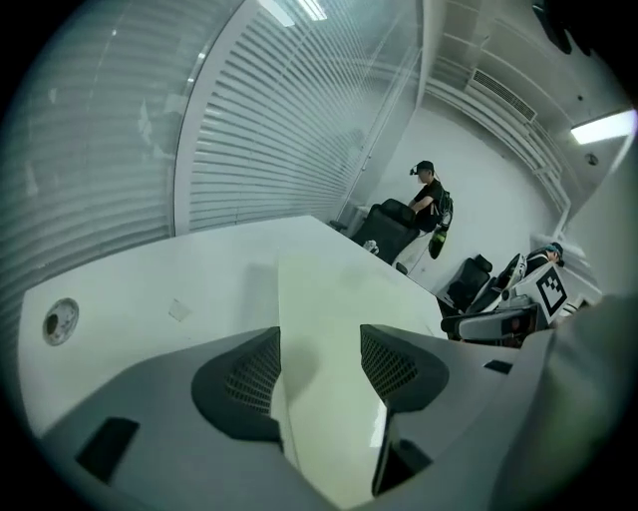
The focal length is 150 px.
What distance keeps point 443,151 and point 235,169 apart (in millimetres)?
2550

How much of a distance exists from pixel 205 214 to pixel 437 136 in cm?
269.0

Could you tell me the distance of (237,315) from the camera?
0.563 ft

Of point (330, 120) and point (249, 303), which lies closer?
point (249, 303)

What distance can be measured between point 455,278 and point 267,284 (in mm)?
2792

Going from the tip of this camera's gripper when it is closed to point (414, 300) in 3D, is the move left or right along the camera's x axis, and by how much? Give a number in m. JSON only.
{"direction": "right", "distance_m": 0.269}

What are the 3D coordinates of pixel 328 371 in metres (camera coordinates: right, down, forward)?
(0.011, 0.147, 0.156)

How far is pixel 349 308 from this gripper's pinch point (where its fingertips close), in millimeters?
165

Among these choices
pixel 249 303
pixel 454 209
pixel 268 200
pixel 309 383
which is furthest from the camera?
pixel 454 209

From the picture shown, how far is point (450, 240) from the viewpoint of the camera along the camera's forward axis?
5.978ft

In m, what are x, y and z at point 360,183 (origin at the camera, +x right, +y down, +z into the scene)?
(0.353, -0.602, 1.200)

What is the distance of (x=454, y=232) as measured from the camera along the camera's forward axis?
1763 millimetres

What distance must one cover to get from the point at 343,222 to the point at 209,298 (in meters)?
1.402

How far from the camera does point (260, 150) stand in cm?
31.9

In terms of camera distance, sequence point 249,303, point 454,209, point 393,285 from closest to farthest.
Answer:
point 249,303, point 393,285, point 454,209

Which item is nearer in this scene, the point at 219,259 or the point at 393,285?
the point at 219,259

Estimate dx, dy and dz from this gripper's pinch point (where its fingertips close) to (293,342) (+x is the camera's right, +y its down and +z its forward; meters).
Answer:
(-0.041, 0.062, 0.064)

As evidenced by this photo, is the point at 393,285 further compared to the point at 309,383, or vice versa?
the point at 393,285

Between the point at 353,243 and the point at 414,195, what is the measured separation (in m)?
1.900

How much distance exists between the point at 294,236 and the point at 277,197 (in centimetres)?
18.6

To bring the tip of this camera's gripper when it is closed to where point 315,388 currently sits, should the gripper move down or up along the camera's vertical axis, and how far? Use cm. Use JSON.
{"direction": "down", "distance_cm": 10.1}

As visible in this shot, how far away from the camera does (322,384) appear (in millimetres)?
141

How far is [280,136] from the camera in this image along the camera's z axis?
338 millimetres

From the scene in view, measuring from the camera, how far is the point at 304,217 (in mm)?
567

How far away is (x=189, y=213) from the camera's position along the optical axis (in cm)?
25.4

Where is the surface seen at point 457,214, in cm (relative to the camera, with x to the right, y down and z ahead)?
(198.0, -56.0, 167.3)

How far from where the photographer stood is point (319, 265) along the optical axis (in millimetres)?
336
